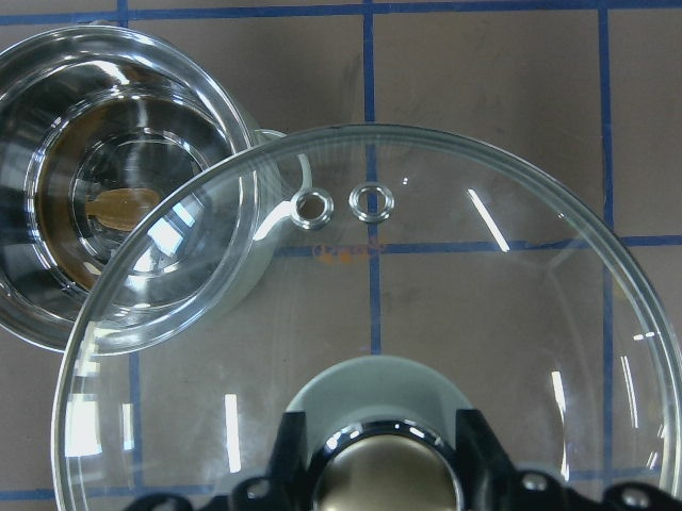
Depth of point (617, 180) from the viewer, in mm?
492 mm
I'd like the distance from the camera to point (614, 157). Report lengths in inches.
19.4 in
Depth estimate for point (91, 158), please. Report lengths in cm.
44.8 cm
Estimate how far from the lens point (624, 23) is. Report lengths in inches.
19.2 in
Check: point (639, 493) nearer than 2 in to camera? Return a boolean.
false
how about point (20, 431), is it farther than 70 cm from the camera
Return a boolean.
false
